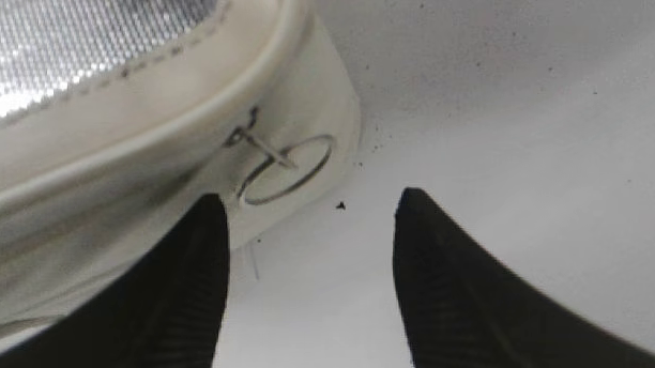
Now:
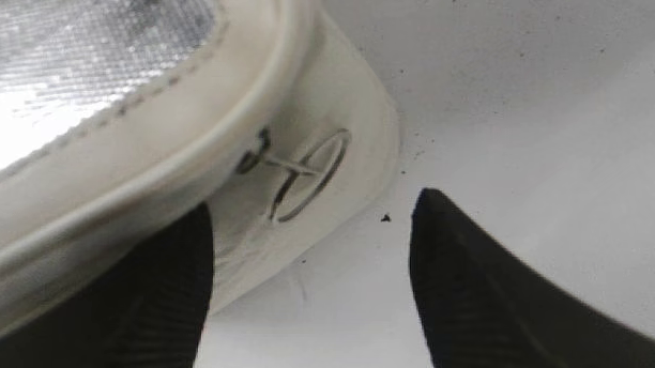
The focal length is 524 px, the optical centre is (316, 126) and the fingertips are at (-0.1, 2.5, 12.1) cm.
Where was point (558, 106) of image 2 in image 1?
[507, 115]
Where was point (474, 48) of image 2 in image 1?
[436, 54]
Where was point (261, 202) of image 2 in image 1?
[234, 179]
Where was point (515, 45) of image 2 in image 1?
[473, 55]
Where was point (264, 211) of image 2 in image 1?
[235, 187]
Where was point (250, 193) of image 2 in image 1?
[228, 167]
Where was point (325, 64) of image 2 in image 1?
[309, 54]
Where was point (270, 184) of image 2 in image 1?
[246, 163]
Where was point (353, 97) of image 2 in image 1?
[327, 86]
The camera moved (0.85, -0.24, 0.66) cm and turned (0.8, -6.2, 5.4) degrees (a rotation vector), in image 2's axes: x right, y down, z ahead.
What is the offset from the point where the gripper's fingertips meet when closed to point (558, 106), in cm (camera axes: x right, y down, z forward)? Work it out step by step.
In image 1: (507, 115)
Lens distortion: small, but there's too little parallax to triangulate reliably
Estimated depth ≈ 18.6 cm
Right of the camera = (x - centre x) * depth / focal length = (558 - 316) * 18.6 / 524 = 8.6 cm
Down from the camera = (y - centre y) * depth / focal length = (106 - 126) * 18.6 / 524 = -0.7 cm
From the fingertips = (right, down, depth) - fingertips = (8.6, -0.7, 18.6) - (-0.1, 2.5, 12.1) = (8.7, -3.2, 6.5) cm
Between the fingers? no
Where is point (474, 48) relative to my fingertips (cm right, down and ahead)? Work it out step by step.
In image 1: (436, 54)
Lens distortion: small
Without the rotation = (436, 54) rotated by (-0.8, 6.2, -5.4) degrees = (490, 45)
Disparity in x = 490 - 474 = 16 px
Pixels from centre = 490 - 316 = 174 px
Depth = (focal length * move right - pixels from centre * move ahead) / disparity = (524 * 0.85 - 174 * 0.66) / 16 = (445.4 - 114.84) / 16 = 330.56 / 16 = 20.7 cm
Right of the camera = (x - centre x) * depth / focal length = (474 - 316) * 20.7 / 524 = 6.2 cm
Down from the camera = (y - centre y) * depth / focal length = (48 - 126) * 20.7 / 524 = -3.1 cm
From the fingertips = (right, down, depth) - fingertips = (6.2, -3.1, 20.7) - (-0.1, 2.5, 12.1) = (6.3, -5.6, 8.6) cm
Between the fingers? no
